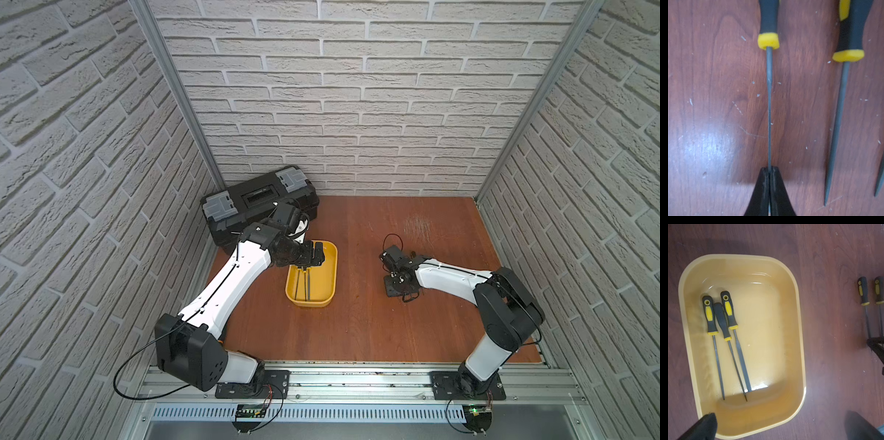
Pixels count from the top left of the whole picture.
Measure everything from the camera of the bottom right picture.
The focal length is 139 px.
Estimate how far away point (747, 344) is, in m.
0.268
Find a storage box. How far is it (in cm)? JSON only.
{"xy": [771, 340], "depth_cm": 28.1}
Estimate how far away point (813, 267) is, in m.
0.302
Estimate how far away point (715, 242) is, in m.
0.244
